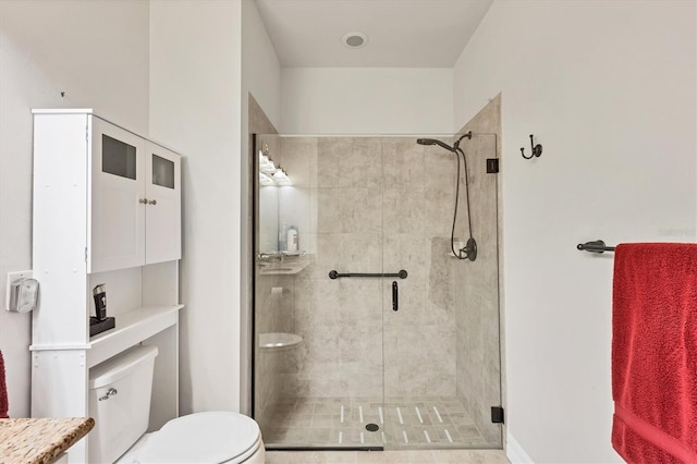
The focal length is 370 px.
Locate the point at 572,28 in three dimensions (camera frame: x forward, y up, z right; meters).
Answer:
(1.40, 0.78, 0.86)

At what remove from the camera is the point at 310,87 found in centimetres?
303

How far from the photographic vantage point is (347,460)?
201 centimetres

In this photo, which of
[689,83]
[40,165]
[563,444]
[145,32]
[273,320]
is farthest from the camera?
[273,320]

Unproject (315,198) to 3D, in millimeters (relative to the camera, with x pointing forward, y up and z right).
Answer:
(2361, 215, -215)

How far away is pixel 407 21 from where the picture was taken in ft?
7.80

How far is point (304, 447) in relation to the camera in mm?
2121

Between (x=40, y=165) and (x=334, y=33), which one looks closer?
(x=40, y=165)

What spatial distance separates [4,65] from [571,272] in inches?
81.9

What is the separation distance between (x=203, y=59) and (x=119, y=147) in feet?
2.62

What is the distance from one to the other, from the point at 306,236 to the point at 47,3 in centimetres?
159

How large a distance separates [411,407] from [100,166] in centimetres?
224

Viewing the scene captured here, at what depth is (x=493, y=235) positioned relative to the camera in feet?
7.09

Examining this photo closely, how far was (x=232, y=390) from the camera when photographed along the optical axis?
191cm

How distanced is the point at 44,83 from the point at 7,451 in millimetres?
1308

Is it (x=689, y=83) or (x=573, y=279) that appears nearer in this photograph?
(x=689, y=83)

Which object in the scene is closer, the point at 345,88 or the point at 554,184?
the point at 554,184

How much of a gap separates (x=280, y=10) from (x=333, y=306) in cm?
192

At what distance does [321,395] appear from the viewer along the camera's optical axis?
2518 mm

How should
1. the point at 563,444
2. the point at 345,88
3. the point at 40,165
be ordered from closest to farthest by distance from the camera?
the point at 40,165 → the point at 563,444 → the point at 345,88

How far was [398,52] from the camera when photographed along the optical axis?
2.78 metres

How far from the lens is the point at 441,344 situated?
8.46 ft

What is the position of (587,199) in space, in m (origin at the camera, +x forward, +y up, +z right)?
(1.33, 0.12, 0.87)
